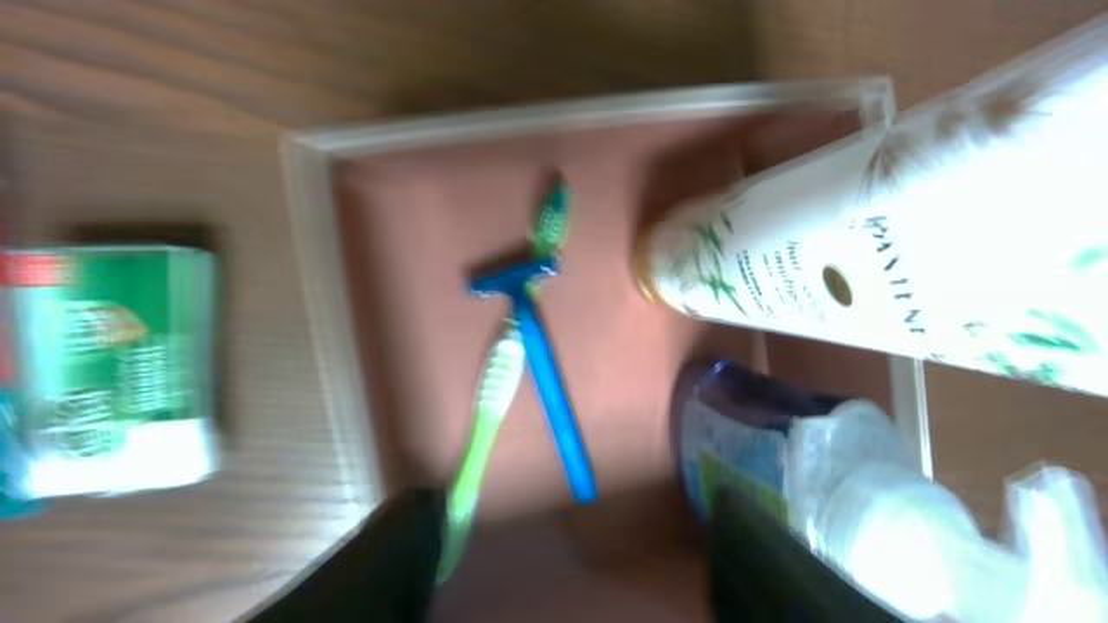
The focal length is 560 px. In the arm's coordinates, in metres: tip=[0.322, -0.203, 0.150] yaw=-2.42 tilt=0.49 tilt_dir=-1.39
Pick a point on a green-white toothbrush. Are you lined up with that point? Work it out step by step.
Green-white toothbrush: at (502, 372)
Where the gripper would land: (459, 373)
Offset right in the image ≈ 0.020 m
Offset up in the image ≈ 0.000 m
Image right, in the arm's axes = (cos(yaw), sin(yaw)) = (cos(-2.42), sin(-2.42)) = (-0.751, -0.661)
Image up, in the arm's axes = (-sin(yaw), cos(yaw)) = (0.661, -0.751)
Move = offset right × image right + offset up × image up = 0.020 × (-0.751, -0.661) + 0.000 × (0.661, -0.751) = (-0.015, -0.013) m
Target = tip + move = (0.322, -0.203) + (-0.015, -0.013) = (0.307, -0.216) m
Distance to move = √((-0.015)² + (-0.013)²) = 0.01985 m
Lined up (within 0.02 m)? 0.01985 < 0.02, so yes
